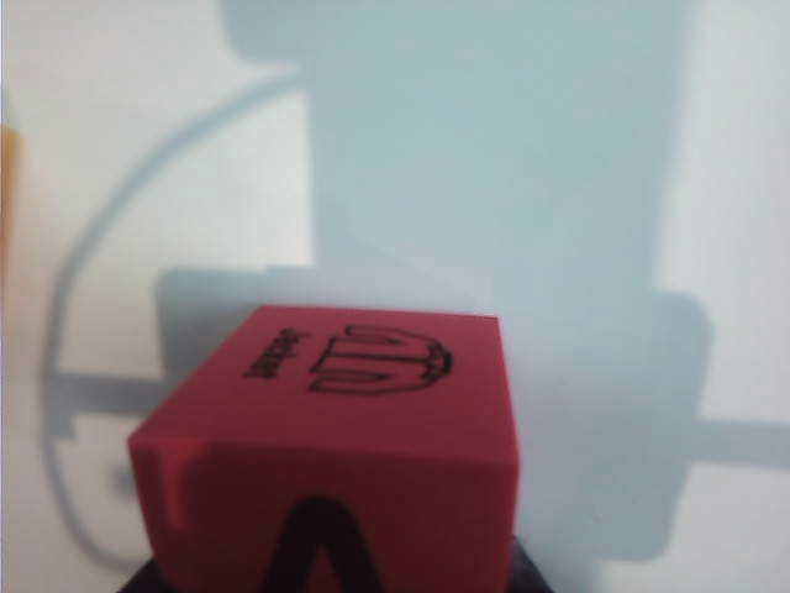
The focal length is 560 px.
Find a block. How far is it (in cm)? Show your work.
Pixel: (336, 454)
Endpoints: (130, 449), (516, 449)
Size in pixels = 516 - 130 = 386 px
Physical size: about 4.7 cm
Distance = focal length * physical size / size in pixels = 560 * 4.7 / 386 = 6.8 cm
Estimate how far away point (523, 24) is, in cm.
10.2
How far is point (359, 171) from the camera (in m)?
0.113
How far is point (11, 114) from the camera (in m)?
0.118
